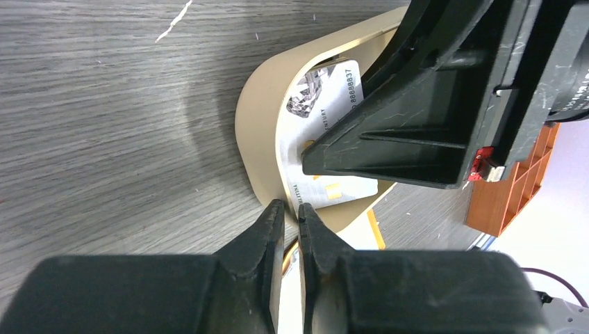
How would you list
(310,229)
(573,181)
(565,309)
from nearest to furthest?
(310,229)
(565,309)
(573,181)

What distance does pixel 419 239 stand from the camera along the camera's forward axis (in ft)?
1.238

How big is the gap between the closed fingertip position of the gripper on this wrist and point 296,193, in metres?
0.021

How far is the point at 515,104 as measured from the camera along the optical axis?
127 millimetres

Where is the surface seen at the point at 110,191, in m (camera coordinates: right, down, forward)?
(-0.079, 0.010, 0.128)

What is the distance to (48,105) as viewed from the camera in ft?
0.351

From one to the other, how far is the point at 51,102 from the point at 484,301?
13.8cm

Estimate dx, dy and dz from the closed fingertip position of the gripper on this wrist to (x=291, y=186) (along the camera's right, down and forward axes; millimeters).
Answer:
(1, -8, 17)

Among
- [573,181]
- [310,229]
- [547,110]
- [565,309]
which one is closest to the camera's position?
[310,229]

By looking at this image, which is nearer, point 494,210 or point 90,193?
point 90,193

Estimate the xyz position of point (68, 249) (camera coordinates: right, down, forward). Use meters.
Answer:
(-0.094, 0.034, 0.124)

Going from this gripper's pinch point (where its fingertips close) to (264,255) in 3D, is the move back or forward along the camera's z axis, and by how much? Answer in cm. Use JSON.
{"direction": "back", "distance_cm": 7.0}

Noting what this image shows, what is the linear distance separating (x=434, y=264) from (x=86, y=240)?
0.466 feet

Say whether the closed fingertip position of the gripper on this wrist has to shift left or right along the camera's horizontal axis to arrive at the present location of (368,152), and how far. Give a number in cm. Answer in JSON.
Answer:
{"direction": "right", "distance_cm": 4.1}

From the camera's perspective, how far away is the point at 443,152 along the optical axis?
15.2 cm

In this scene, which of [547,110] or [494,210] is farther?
[494,210]

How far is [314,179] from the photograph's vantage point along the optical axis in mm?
171

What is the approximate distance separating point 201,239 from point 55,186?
0.072 m

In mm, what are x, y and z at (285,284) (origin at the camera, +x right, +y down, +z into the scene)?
(-6, 80, 209)

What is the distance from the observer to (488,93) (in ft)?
0.401

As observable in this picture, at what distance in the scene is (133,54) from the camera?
0.120m

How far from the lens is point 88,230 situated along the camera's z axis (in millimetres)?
127

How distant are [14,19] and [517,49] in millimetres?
175

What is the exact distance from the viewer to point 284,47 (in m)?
0.167

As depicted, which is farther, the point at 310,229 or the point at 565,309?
the point at 565,309

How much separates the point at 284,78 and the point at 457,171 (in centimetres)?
9.4

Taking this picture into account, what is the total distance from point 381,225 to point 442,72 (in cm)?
19.7
